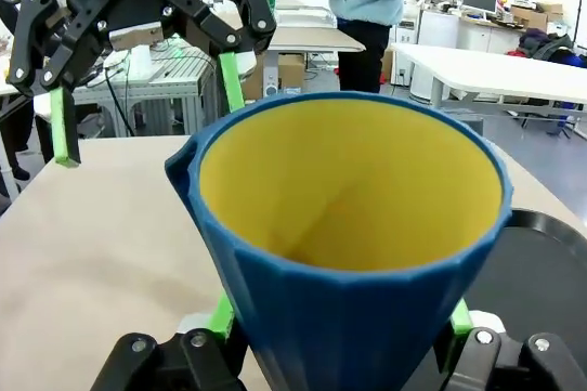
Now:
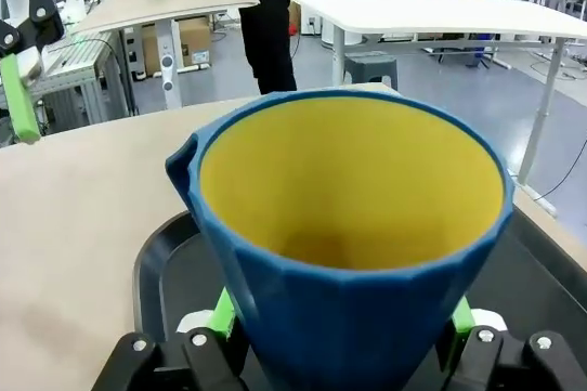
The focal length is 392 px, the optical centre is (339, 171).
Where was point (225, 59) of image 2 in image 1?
hidden
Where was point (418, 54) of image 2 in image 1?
[502, 116]
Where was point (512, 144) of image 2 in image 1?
[586, 214]
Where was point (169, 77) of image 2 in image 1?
hidden
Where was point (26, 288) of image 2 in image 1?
[158, 259]
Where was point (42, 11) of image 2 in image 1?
[261, 22]
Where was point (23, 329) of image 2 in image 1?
[153, 293]
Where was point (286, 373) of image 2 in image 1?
on the gripper
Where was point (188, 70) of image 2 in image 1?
hidden
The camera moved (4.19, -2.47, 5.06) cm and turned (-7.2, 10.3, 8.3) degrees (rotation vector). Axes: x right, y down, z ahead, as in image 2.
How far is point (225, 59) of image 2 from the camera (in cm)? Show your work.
Same point in image 1: hidden, so can't triangulate
Depth: about 326.5 cm
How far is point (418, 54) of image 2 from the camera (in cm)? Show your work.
Same point in image 1: (502, 116)
Lens distortion: too large to triangulate
Depth: about 366.3 cm
